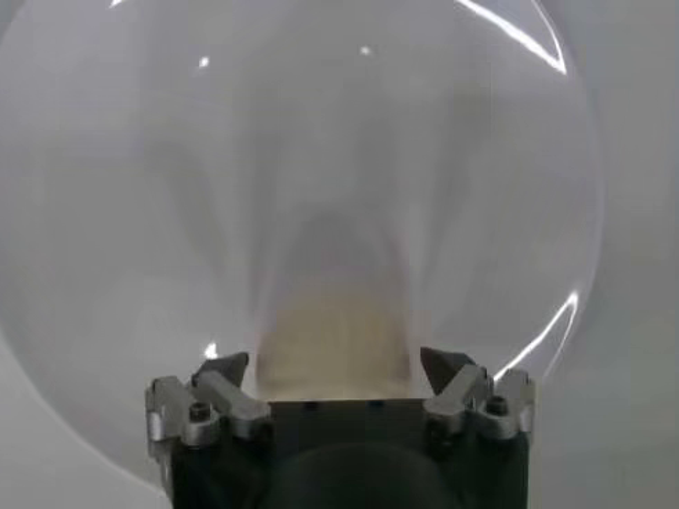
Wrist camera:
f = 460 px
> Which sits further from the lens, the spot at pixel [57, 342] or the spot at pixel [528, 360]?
The spot at pixel [528, 360]
